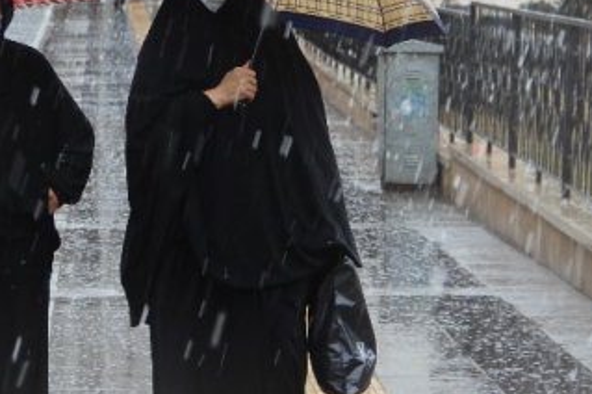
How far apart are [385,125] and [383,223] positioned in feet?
5.86

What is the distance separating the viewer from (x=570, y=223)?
11.9 meters

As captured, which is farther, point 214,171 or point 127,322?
point 127,322

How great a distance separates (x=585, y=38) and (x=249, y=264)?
239 inches

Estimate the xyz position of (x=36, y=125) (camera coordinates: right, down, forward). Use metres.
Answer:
(-0.72, -0.20, 6.59)

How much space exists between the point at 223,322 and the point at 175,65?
0.75 m

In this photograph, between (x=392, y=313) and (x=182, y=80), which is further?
(x=392, y=313)

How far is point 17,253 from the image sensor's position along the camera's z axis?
666cm

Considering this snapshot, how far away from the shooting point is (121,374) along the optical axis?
9118 mm

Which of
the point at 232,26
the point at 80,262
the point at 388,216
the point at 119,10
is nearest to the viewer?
the point at 232,26

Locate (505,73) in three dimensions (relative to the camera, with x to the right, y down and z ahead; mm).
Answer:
(1295, -764, 14837)

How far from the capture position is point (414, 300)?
11210 mm

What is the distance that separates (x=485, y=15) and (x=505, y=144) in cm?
123

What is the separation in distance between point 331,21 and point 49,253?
3.97 feet

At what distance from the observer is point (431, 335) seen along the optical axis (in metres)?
10.2

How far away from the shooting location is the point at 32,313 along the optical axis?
6.71 meters

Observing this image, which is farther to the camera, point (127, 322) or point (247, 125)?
point (127, 322)

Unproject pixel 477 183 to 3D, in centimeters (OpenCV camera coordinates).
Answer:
(110, -9, 1461)

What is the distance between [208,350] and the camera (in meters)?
6.80

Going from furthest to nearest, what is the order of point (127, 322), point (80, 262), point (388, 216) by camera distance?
point (388, 216), point (80, 262), point (127, 322)

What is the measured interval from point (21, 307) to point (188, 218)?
1.76 feet

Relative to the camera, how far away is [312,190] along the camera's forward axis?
6.77 metres

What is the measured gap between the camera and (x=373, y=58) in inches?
827
